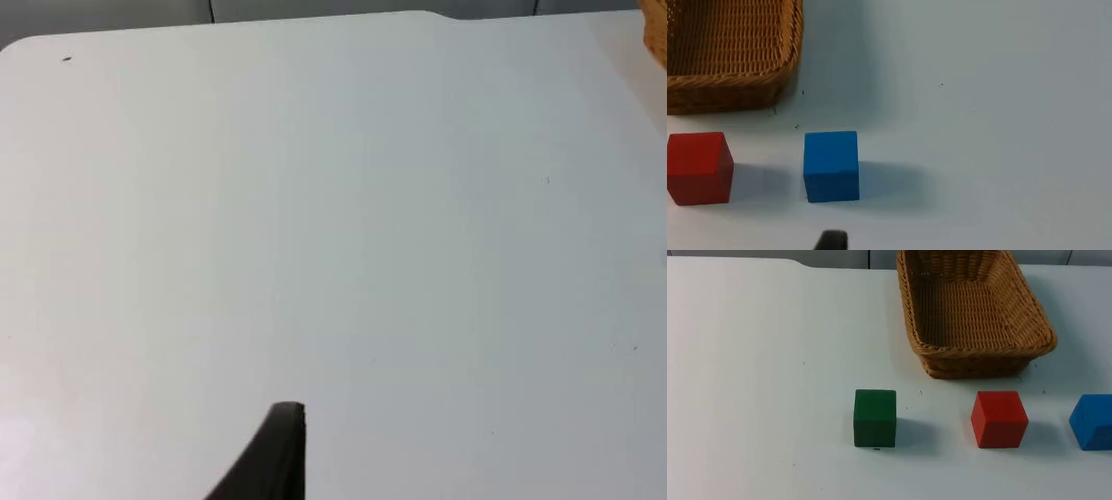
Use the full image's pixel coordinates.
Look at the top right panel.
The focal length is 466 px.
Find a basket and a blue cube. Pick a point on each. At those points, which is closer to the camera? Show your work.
Basket: pixel (706, 84), depth: about 46.6 cm
Blue cube: pixel (831, 165), depth: about 42.2 cm
Comparison: 42.2 < 46.6
Closer: blue cube
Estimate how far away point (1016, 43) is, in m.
0.608
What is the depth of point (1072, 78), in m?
0.565
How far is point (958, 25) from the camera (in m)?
0.636
